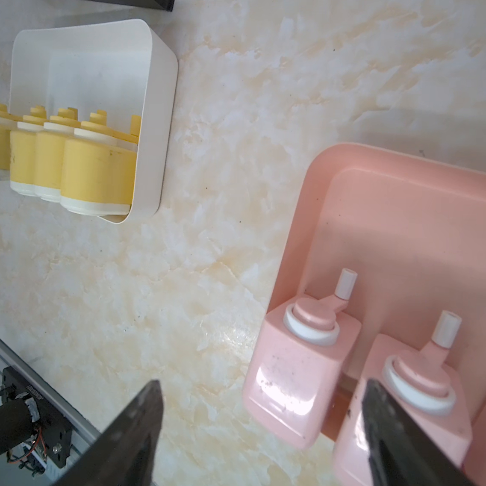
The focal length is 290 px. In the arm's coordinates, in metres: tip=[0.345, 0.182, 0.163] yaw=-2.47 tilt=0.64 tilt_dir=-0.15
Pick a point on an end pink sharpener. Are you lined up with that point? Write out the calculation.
End pink sharpener: at (307, 339)
Going straight down, the gripper lands at: (328, 327)
Gap right in the image ≈ -0.011 m
Gap up in the image ≈ -0.005 m
Image right, in the arm's axes = (cos(yaw), sin(yaw)) = (cos(-2.47), sin(-2.47)) = (-0.783, -0.622)
Image up, in the arm's axes = (-sin(yaw), cos(yaw)) = (0.622, -0.783)
Move = gap right × image right + gap up × image up = -0.011 × (-0.783, -0.622) + (-0.005) × (0.622, -0.783) = (0.006, 0.011) m
Goal = tip + move = (0.345, 0.182) + (0.006, 0.011) = (0.351, 0.193) m
Distance to move = √(0.006² + 0.011²) = 0.013 m
Lined up (within 0.02 m)? 0.013 < 0.02, so yes
